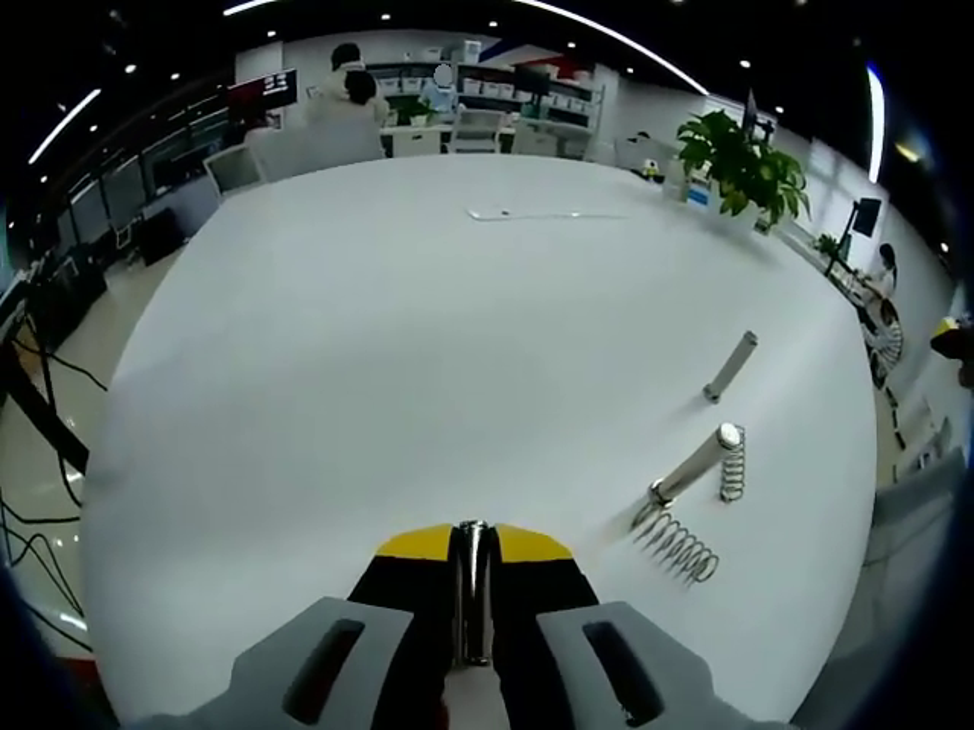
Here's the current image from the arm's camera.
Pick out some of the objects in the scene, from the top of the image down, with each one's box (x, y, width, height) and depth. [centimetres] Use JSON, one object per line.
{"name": "green potted plant", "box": [399, 97, 35, 29], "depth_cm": 238.6}
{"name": "office chair", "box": [447, 110, 60, 44], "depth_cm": 221.2}
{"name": "office chair", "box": [250, 117, 135, 65], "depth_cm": 74.3}
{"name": "office chair", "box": [615, 137, 62, 33], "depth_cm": 114.4}
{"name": "silver metal rod", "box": [703, 330, 55, 73], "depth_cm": 15.6}
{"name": "silver metal rod", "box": [650, 423, 91, 85], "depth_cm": 10.0}
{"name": "metal spring", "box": [720, 426, 26, 77], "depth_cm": 14.5}
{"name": "metal spring", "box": [632, 499, 88, 83], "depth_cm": 12.1}

